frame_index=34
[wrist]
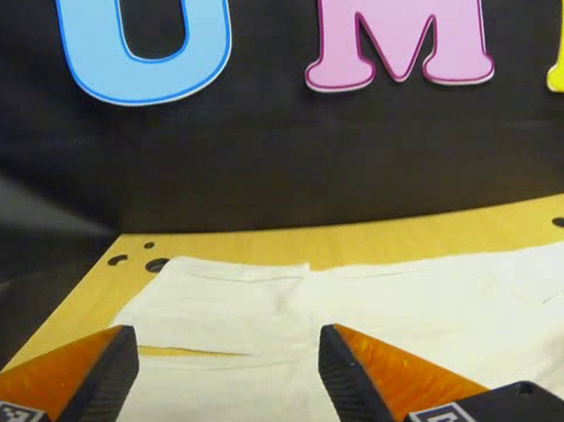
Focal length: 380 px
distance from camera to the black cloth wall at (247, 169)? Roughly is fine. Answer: approximately 0.67 meters
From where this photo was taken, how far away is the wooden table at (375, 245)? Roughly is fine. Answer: approximately 0.71 meters
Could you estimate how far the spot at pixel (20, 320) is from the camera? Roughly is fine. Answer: approximately 0.72 meters
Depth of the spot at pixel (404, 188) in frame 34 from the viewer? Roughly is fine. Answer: approximately 0.70 meters
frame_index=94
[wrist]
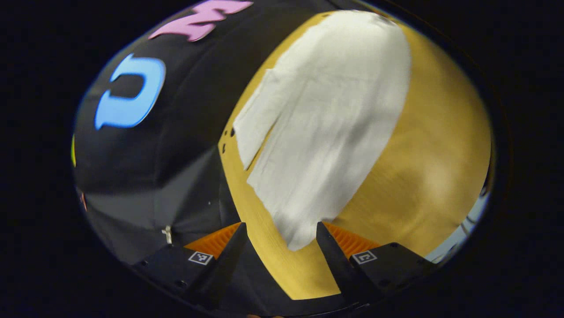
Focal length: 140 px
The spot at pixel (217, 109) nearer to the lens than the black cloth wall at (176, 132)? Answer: no
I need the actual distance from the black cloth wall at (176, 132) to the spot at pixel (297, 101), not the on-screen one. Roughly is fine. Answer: approximately 0.51 meters
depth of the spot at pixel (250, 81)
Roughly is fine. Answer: approximately 0.53 meters
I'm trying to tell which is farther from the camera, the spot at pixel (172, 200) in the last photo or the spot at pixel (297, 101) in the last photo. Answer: the spot at pixel (172, 200) in the last photo
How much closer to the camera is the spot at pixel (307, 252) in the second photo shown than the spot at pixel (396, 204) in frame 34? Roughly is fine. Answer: 0.54 meters
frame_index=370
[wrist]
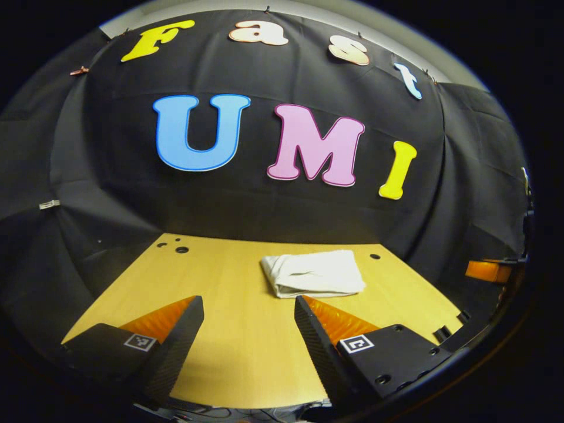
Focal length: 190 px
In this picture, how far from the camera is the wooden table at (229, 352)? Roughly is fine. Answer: approximately 0.26 meters
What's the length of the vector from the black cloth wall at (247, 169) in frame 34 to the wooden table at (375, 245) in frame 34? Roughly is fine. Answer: approximately 0.30 meters
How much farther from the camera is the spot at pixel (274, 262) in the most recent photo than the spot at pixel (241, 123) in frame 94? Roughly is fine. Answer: 0.13 meters
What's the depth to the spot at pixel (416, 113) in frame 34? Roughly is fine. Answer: approximately 0.61 meters
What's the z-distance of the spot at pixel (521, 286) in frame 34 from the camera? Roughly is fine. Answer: approximately 0.50 meters
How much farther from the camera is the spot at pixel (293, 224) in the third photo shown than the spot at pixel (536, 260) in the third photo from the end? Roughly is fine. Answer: 0.23 meters
